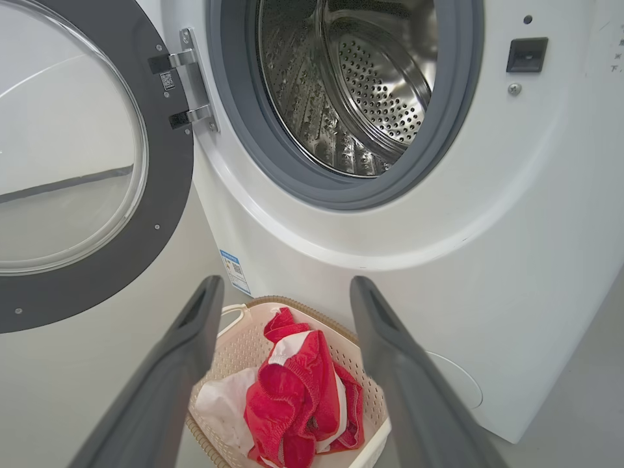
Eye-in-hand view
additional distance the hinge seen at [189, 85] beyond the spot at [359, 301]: 37.6 centimeters
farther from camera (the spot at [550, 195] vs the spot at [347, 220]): the spot at [347, 220]
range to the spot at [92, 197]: 43.6 centimeters
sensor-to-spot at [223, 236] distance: 65.9 centimeters
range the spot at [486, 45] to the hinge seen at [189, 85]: 38.5 centimeters
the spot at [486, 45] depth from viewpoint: 26.1 centimeters
